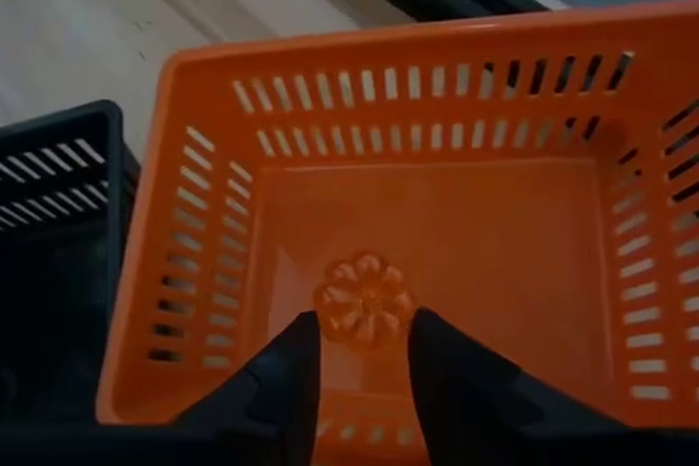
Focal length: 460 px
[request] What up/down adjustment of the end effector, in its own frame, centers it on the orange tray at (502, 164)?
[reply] up: 28 millimetres
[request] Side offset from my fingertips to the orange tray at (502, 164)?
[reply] right: 57 millimetres
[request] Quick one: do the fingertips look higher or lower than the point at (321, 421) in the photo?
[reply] higher
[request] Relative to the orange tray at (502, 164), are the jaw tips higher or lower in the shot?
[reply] lower
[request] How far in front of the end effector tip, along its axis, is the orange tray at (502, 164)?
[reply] 72 millimetres
